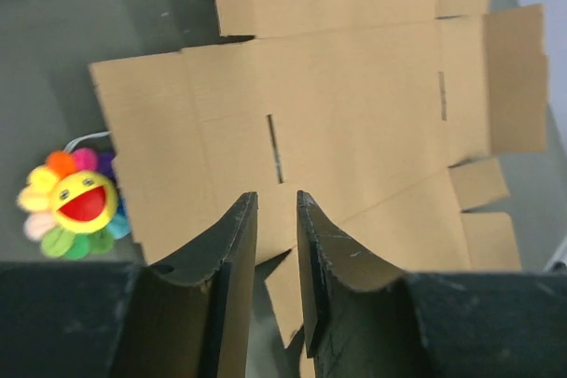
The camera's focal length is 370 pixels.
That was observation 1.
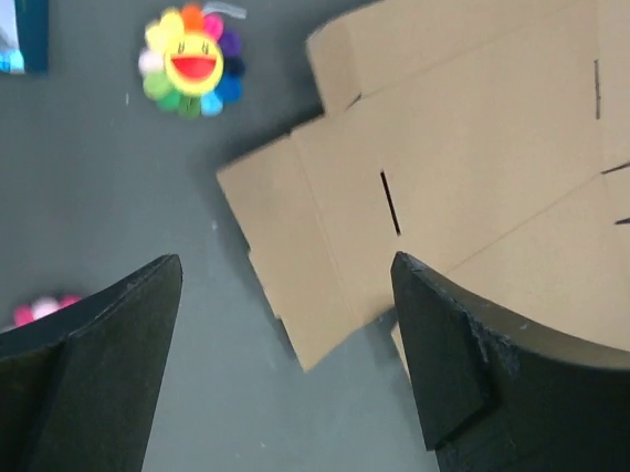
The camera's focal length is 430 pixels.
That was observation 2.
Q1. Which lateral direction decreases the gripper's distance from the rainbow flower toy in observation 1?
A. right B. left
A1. B

